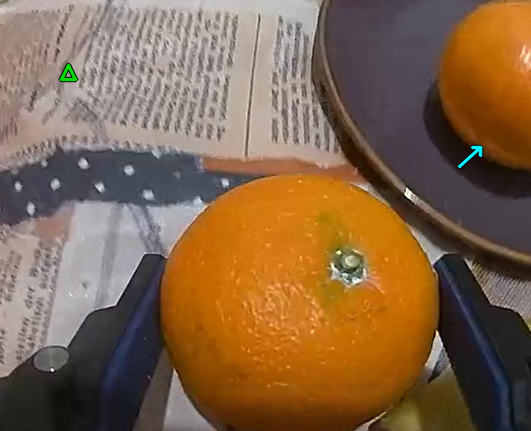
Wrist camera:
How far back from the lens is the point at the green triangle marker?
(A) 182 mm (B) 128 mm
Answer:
(A)
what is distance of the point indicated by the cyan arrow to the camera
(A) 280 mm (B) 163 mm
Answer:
(B)
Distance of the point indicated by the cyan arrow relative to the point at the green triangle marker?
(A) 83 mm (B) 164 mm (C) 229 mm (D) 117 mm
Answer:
(B)
